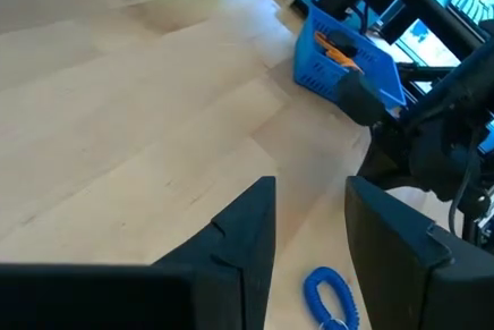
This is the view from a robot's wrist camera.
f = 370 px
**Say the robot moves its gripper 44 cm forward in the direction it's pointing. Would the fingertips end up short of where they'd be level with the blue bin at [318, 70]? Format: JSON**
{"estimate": false}

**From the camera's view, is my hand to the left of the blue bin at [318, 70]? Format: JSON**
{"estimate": true}

